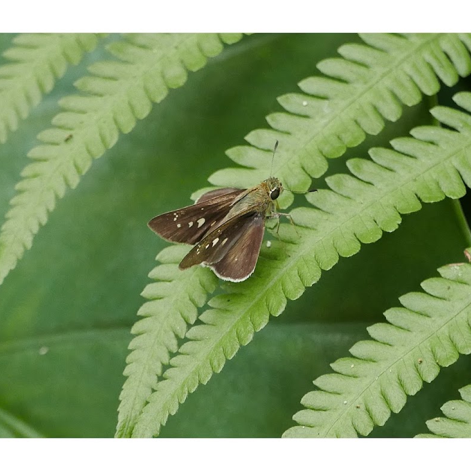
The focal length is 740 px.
Find the distance between the fern leaflet located at (349, 228) and the camera.
A) 10 centimeters
B) 14 centimeters
A
Estimate the distance between the camera and the point at (437, 221).
A) 24 centimeters
B) 36 centimeters
C) 11 centimeters
D) 16 centimeters
C
Less than 20 centimeters from the camera: is that where the point at (303, 114) is?
A) No
B) Yes
B
Less than 17 centimeters from the camera: is that where the point at (33, 178) is?
A) Yes
B) No
A
Are the camera and the brown butterfly located at (224, 227) more than 20 centimeters apart?
A) Yes
B) No
B
The point at (102, 100) — depth?
A) 11 centimeters
B) 5 centimeters
A
